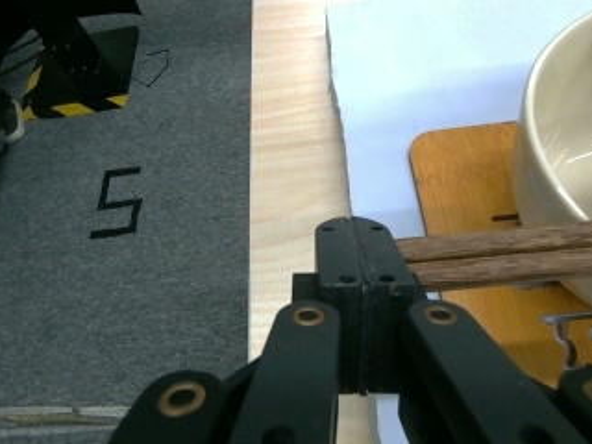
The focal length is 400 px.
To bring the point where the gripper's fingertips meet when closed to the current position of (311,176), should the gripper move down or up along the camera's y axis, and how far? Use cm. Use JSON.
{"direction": "up", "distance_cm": 3.2}

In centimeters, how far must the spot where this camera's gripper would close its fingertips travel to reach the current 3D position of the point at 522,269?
4.5

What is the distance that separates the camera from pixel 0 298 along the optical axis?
961 millimetres

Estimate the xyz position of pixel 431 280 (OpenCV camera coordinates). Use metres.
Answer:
(0.029, 0.013, 0.085)

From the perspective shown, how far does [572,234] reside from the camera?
0.259ft

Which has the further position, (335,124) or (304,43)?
(304,43)

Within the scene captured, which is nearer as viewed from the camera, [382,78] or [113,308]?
[382,78]

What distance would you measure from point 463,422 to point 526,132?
0.317ft

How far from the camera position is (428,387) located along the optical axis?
2.40 inches

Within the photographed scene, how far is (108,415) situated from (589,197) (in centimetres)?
89.8

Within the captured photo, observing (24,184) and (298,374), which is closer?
(298,374)

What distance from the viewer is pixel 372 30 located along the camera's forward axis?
245 mm

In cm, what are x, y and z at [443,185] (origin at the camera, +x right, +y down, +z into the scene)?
(6.9, -1.7, 18.4)

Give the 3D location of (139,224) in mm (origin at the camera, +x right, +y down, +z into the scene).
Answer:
(-382, 7, 998)

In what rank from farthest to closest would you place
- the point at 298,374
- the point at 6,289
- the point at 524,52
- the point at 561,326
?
the point at 6,289 > the point at 524,52 > the point at 561,326 > the point at 298,374

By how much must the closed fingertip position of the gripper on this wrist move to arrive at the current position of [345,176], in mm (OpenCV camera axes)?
(12, -32, 109)

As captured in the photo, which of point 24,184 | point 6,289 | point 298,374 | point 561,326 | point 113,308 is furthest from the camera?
point 24,184

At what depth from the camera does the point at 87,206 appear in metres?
1.048

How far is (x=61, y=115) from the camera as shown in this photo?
1.224m

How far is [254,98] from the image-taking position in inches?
10.19

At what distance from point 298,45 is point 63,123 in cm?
116.6

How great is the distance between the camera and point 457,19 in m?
0.239

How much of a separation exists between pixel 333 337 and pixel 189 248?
0.917 metres

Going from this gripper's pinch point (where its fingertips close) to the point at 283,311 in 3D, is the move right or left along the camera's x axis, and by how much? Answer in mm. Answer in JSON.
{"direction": "left", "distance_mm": 18}

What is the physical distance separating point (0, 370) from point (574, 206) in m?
1.100

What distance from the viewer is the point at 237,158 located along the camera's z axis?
41.22 inches

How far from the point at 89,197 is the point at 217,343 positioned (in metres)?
0.539
